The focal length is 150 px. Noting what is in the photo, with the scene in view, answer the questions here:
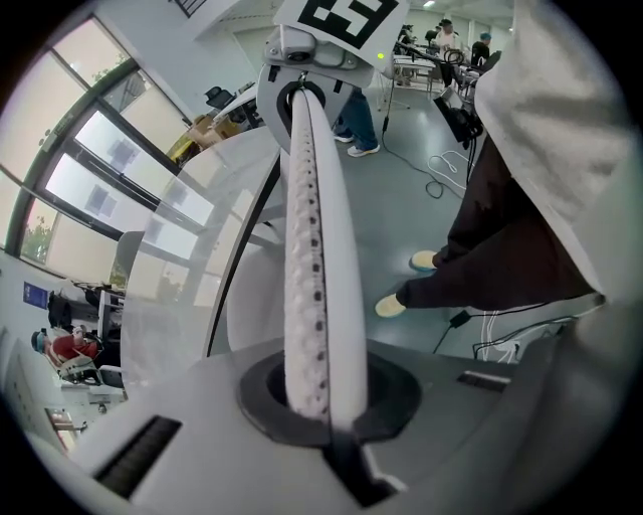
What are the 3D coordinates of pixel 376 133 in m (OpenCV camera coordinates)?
(0.568, -1.290, 1.264)

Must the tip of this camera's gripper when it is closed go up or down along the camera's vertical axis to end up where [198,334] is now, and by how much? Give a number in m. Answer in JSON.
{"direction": "down", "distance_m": 0.072}

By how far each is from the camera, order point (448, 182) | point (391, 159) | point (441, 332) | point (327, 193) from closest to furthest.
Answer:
point (327, 193) < point (441, 332) < point (448, 182) < point (391, 159)

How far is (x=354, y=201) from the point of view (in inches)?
41.89

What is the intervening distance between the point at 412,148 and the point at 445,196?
597mm

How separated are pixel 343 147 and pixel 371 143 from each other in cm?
33.2

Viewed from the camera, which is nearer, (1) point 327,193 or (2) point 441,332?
(1) point 327,193

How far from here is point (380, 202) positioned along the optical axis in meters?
1.004

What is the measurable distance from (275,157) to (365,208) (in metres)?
0.853

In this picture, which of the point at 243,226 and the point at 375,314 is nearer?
the point at 243,226

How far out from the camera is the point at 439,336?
0.653m

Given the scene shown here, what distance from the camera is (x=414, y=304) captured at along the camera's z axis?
598mm

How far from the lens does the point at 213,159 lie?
396mm

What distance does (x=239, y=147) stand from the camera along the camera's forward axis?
0.354 m

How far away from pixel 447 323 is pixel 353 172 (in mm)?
1266

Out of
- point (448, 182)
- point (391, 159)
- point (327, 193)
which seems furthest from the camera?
point (391, 159)

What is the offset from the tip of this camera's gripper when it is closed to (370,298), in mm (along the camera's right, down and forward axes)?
(273, 180, 726)

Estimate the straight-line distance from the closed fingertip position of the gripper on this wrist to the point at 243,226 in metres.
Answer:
0.217

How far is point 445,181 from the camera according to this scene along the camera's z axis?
89.6 cm

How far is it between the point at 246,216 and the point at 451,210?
3.947 feet

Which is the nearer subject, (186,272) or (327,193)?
(327,193)

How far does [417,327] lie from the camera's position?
2.327 ft

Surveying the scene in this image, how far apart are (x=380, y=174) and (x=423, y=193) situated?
367 mm

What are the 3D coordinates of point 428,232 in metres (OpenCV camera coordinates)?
(0.679, -0.158, 0.842)

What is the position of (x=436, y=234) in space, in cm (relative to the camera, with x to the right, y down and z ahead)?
(72.8, -14.4, 82.2)

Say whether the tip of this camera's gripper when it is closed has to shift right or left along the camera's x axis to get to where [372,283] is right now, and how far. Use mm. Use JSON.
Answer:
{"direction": "right", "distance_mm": 290}

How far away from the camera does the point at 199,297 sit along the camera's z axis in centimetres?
21.3
